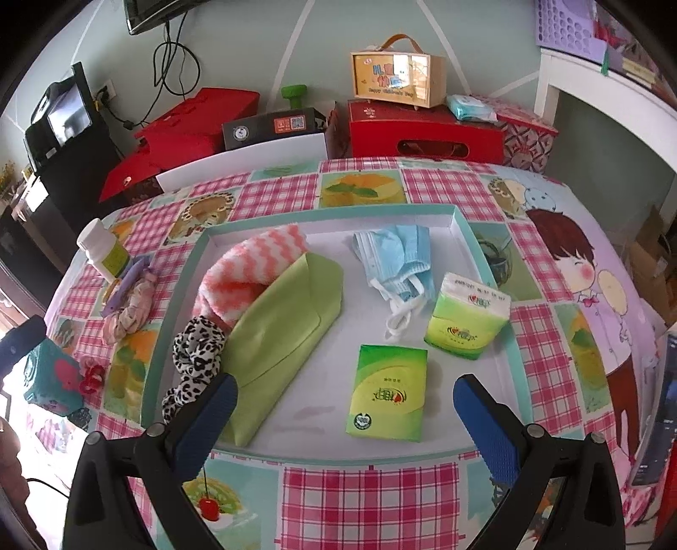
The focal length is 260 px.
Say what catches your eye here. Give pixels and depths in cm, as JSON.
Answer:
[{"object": "tray", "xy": [460, 228], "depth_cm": 24.4}]

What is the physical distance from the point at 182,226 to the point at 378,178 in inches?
12.09

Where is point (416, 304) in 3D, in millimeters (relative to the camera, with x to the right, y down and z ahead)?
(56, 4, 194)

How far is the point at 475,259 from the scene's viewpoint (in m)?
0.219

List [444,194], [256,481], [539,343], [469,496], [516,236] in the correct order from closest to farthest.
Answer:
[469,496] < [256,481] < [539,343] < [516,236] < [444,194]

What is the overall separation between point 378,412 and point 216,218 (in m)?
0.333

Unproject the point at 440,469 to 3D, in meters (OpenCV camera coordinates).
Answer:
(0.067, 0.118, 0.142)

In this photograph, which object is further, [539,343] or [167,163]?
[167,163]

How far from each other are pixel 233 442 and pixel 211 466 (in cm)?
3.4

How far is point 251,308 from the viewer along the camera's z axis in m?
0.191

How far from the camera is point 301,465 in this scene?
0.506 ft

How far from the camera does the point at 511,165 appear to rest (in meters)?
0.488

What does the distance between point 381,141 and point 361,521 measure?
0.547 meters

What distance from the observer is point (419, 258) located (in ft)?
0.656

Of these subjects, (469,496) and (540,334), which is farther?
(540,334)

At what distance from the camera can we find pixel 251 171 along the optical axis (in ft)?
1.302

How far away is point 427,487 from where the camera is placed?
0.444 feet

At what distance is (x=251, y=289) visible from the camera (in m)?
0.195
